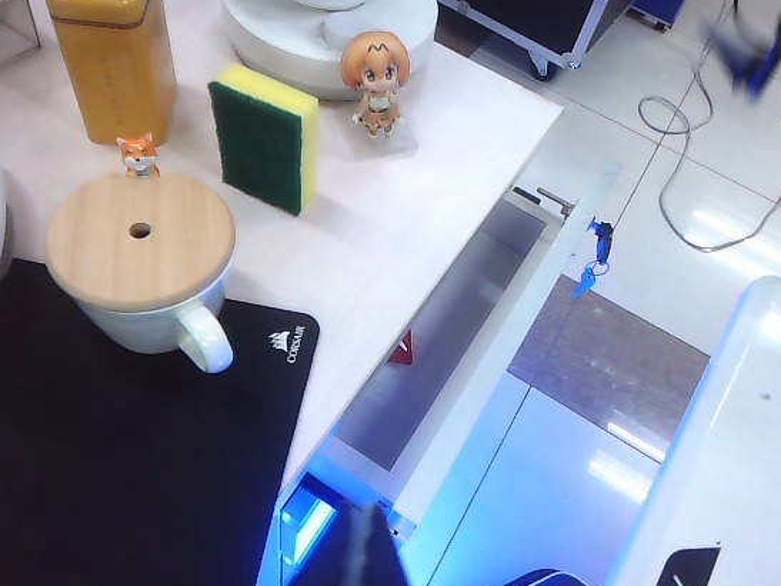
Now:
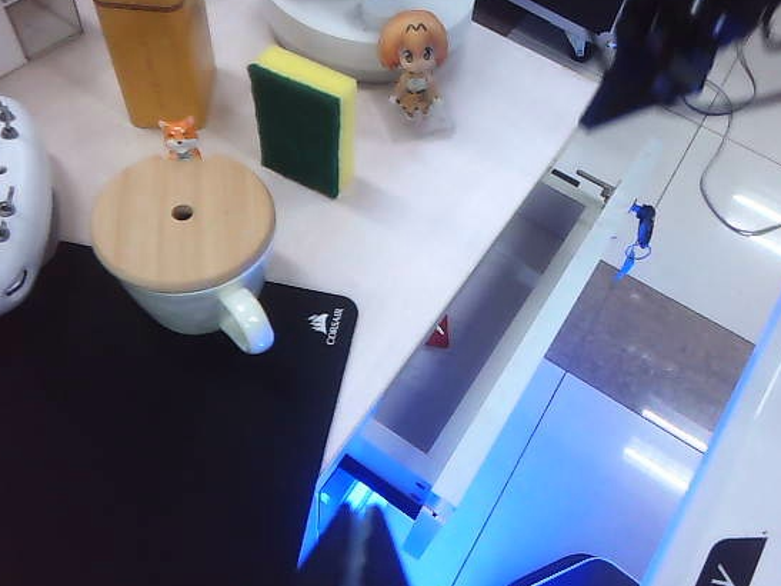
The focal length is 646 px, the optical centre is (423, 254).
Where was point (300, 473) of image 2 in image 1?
[259, 493]
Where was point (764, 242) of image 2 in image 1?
[721, 257]
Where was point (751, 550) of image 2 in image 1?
[705, 561]
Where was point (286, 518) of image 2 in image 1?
[244, 539]
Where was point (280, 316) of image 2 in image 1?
[240, 334]
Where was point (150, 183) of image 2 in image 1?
[107, 200]
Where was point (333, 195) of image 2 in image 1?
[295, 212]
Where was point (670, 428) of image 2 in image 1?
[633, 440]
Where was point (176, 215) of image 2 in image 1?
[133, 232]
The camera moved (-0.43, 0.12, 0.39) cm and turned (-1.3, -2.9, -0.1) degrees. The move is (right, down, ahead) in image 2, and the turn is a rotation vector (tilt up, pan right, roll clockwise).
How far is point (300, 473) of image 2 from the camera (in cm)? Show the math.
Match in image 1: (259, 493)
Lens distortion: small
Without the rotation = (259, 493) rotated by (1.3, 2.9, 0.1) degrees = (294, 474)
Shift in x = 294 - 300 = -6 px, too small to triangulate
Estimated depth ≈ 39.3 cm
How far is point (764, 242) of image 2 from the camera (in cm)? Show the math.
Match in image 1: (721, 257)
Lens distortion: small
Without the rotation = (721, 257) rotated by (1.3, 2.9, 0.1) degrees = (762, 243)
Shift in x = 762 - 764 = -2 px, too small to triangulate
Estimated depth ≈ 152.5 cm
